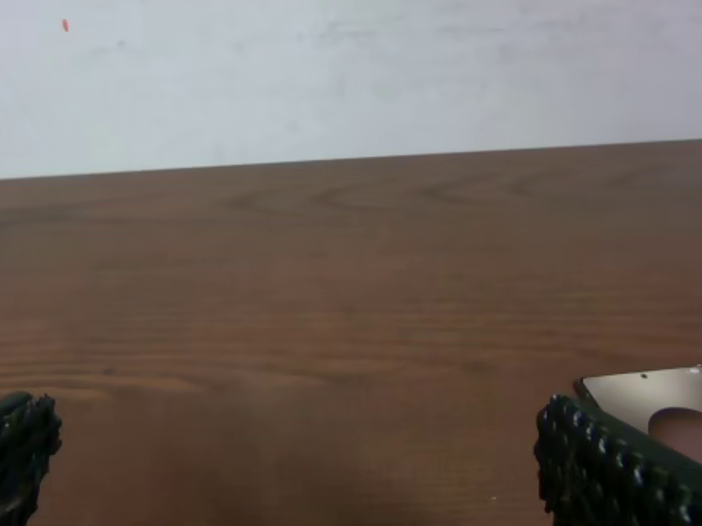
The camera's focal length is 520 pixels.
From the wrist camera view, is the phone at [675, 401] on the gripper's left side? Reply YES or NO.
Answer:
NO.
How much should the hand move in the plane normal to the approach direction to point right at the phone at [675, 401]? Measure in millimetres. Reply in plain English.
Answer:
Aligning the claw with the phone at [675, 401] in the gripper's own frame takes 212 mm to the right and 134 mm down.
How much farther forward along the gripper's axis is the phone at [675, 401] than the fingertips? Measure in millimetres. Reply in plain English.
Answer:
Along the tool axis, the phone at [675, 401] sits beyond the tool tip by 146 mm.
